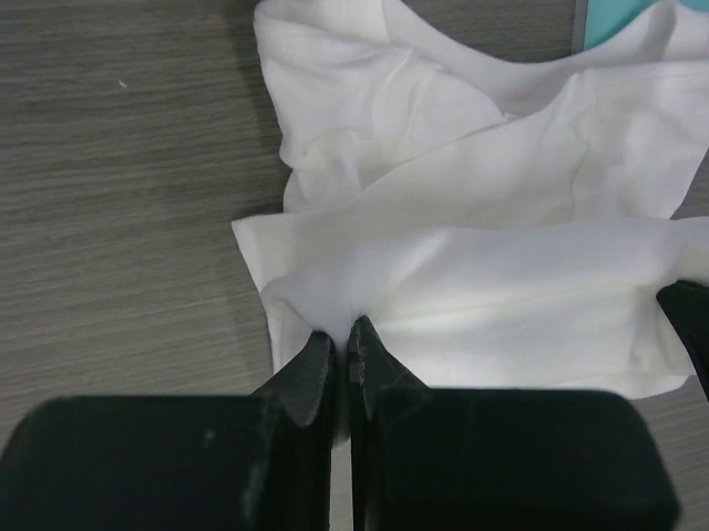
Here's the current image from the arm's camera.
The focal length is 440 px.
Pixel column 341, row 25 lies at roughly 18.0 cm from the camera.
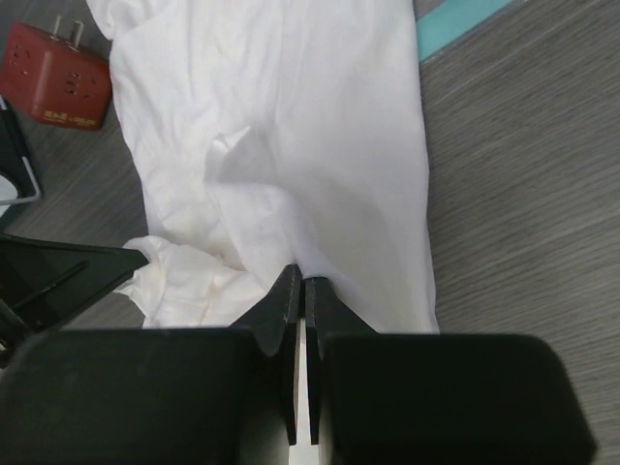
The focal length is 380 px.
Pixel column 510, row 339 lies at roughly 3.5 cm from the camera.
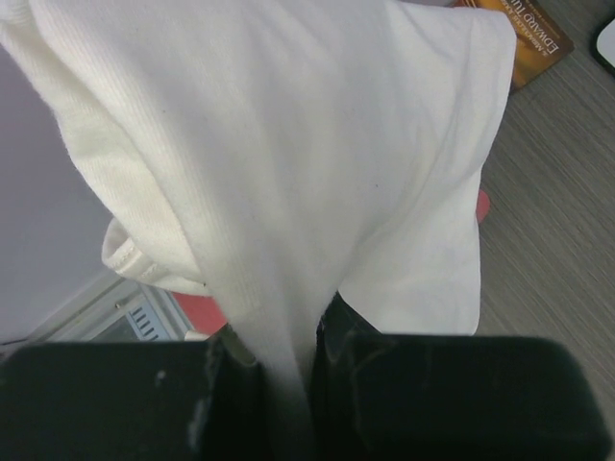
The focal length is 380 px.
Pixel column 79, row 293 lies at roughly 51.9 cm from the camera.
